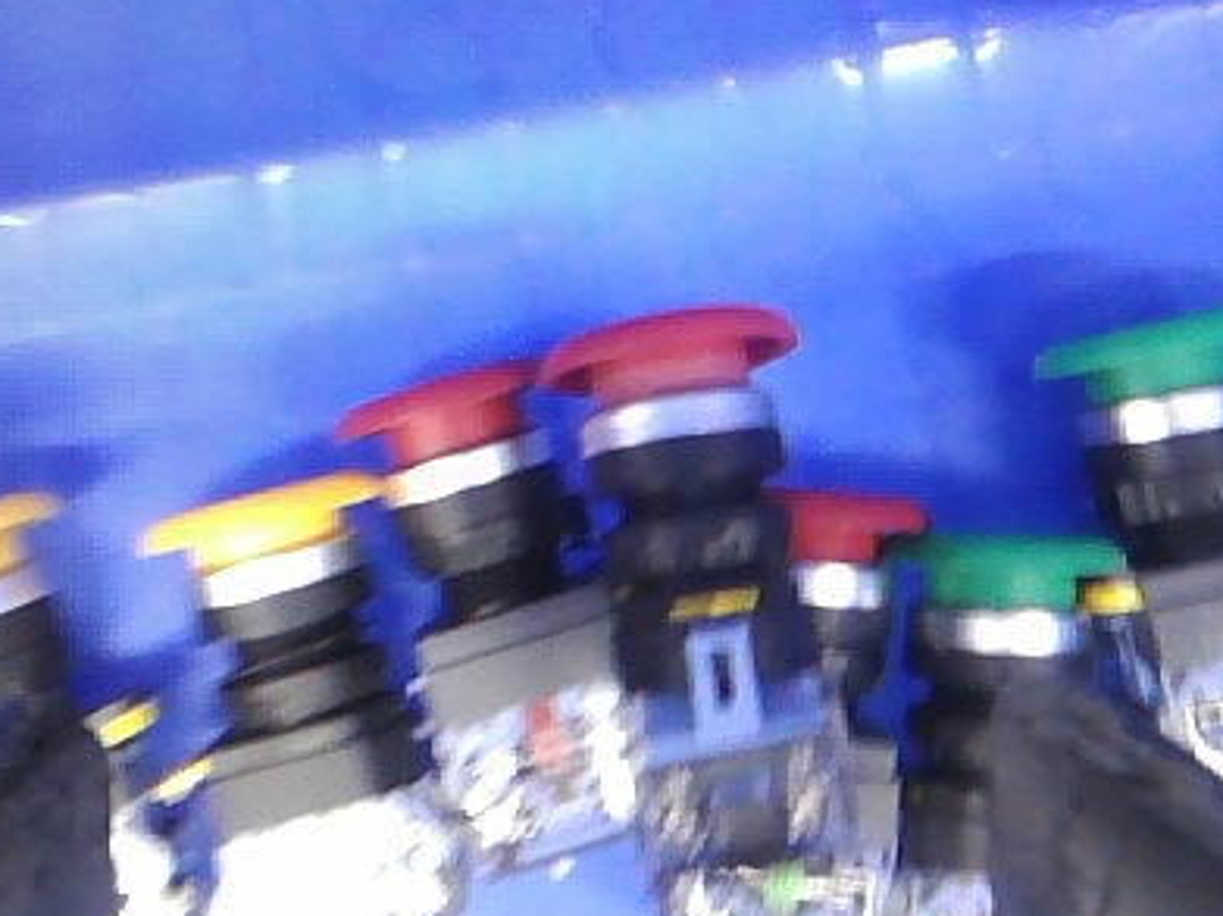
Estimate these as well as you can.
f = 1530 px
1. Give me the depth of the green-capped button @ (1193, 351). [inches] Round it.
10
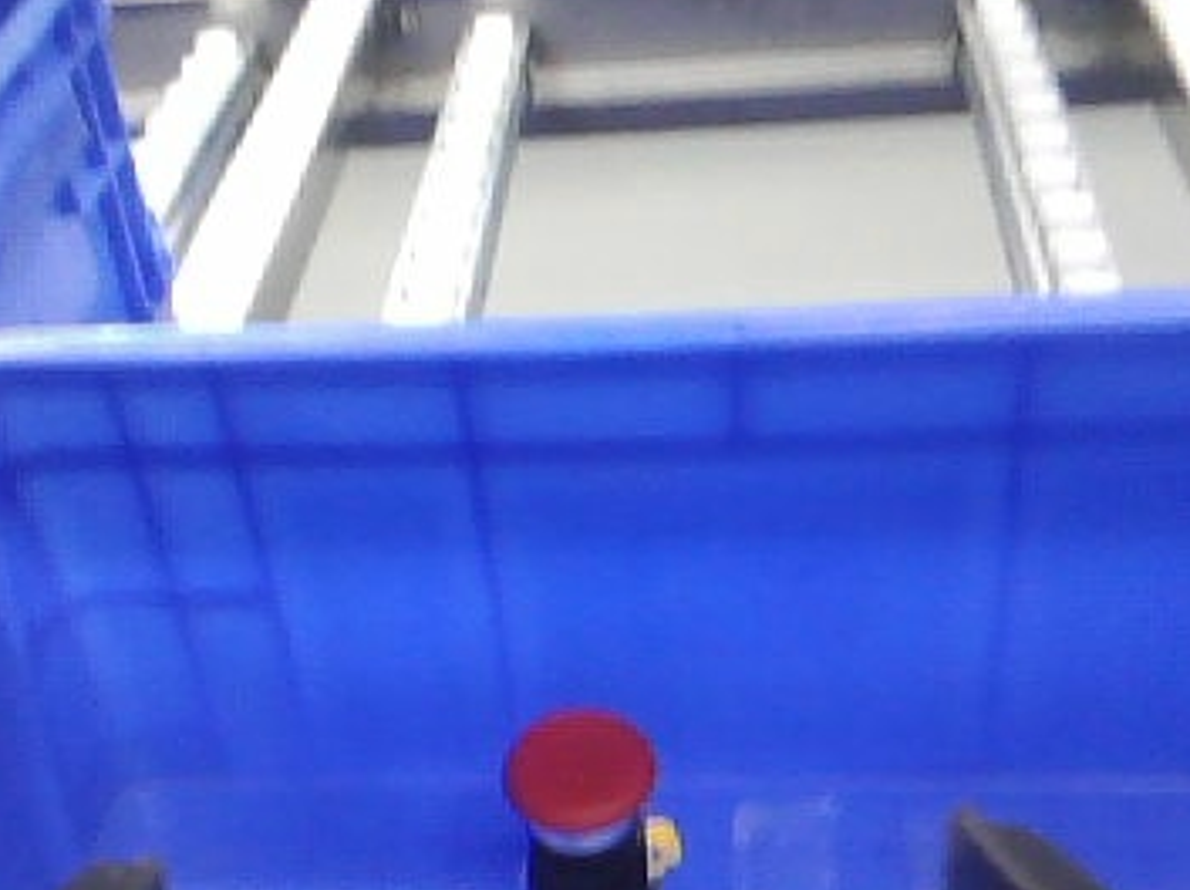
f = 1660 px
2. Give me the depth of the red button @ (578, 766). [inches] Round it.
16
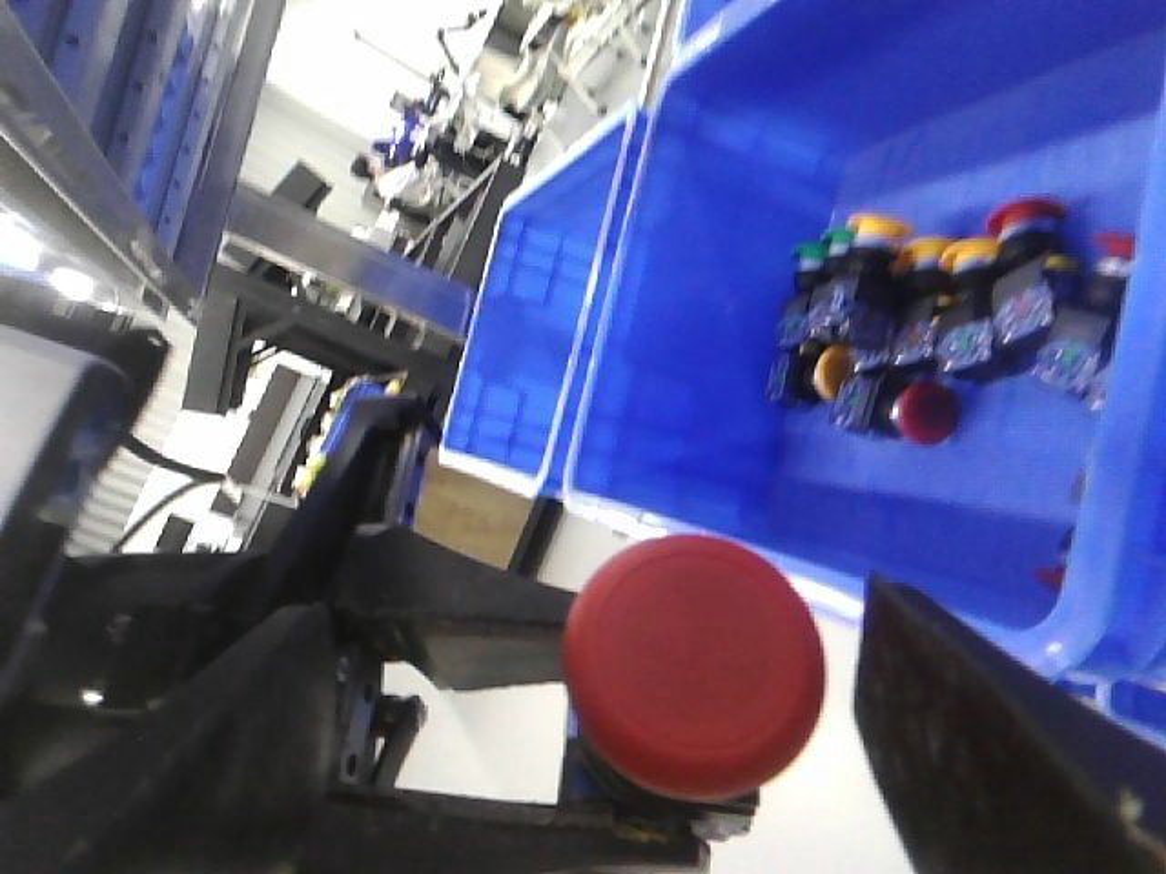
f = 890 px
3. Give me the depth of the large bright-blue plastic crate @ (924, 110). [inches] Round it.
23
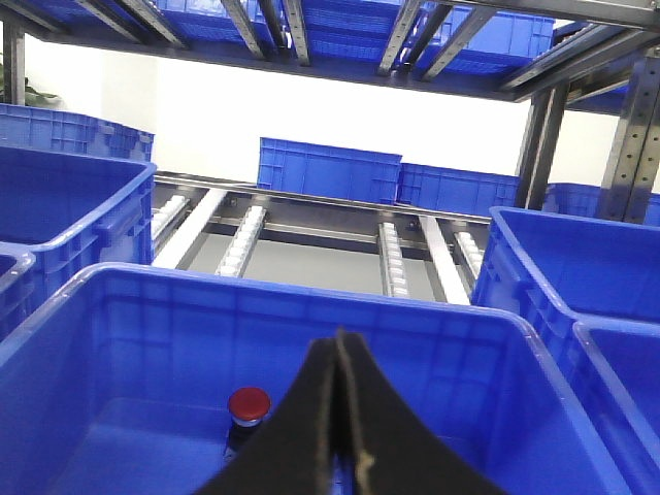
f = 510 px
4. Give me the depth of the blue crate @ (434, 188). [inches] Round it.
74
